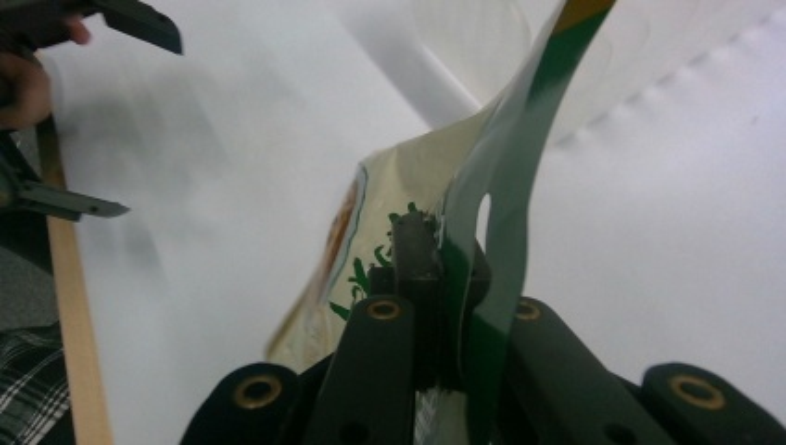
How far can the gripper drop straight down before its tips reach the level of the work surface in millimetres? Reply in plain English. I'd estimate 96 mm.
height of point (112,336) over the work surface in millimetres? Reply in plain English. It's 0 mm up.
